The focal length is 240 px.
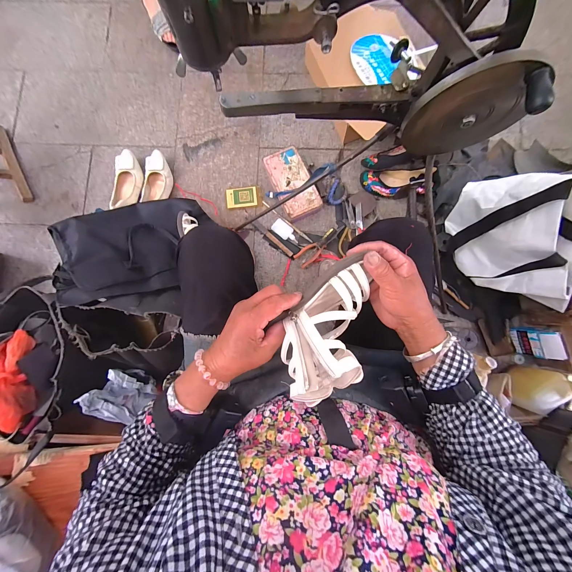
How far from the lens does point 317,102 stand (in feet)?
1.095

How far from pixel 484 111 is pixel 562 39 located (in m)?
0.932

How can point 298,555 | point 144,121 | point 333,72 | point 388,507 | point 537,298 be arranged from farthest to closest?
point 144,121 → point 333,72 → point 537,298 → point 388,507 → point 298,555

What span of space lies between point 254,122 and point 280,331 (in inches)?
31.02

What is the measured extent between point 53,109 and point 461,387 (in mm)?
1251

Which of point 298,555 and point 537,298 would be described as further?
point 537,298

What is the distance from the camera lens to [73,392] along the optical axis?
0.533 metres

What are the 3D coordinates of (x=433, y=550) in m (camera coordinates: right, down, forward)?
(0.100, 0.179, 0.163)

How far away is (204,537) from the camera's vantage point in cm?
17.0

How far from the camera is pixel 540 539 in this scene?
0.616ft

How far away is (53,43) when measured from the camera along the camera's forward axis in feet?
2.542

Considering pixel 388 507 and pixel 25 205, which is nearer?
pixel 388 507

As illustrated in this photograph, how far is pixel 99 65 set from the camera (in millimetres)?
784

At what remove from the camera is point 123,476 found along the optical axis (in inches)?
9.86

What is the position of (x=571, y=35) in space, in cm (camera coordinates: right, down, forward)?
(92.0, -80.8, 77.5)

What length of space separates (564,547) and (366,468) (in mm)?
140

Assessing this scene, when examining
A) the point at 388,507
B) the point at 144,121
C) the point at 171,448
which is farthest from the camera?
the point at 144,121

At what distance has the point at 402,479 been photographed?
0.688ft

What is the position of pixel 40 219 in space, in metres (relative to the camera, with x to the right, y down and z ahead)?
(-0.780, -0.210, 0.762)

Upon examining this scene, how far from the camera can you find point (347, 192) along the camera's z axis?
30.10 inches

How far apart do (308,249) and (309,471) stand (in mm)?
600

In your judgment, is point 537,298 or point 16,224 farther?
point 16,224

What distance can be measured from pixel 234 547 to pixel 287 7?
48.2 cm
